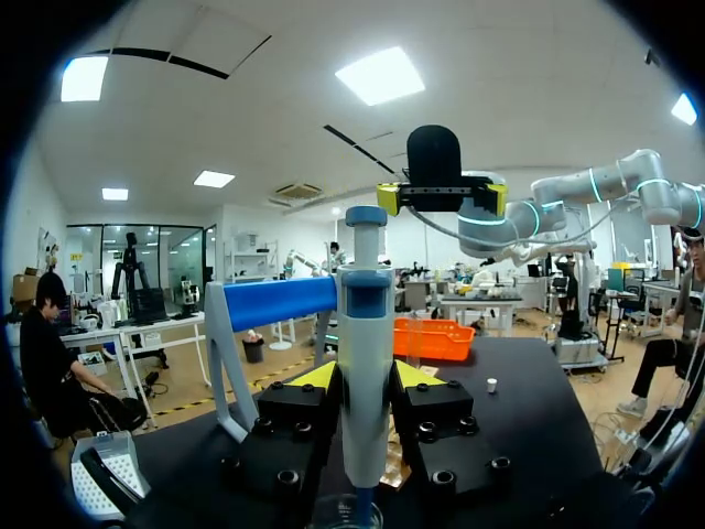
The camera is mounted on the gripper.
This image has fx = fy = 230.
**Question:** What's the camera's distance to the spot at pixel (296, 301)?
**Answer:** 15.7 inches

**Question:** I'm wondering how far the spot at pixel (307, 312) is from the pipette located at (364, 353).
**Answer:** 13.2 inches

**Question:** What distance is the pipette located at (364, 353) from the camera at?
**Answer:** 3.7 inches

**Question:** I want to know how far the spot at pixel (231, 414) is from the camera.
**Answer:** 14.1 inches

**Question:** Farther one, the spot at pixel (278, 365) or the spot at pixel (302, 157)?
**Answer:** the spot at pixel (302, 157)

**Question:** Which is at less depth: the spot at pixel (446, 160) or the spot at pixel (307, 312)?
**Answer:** the spot at pixel (446, 160)

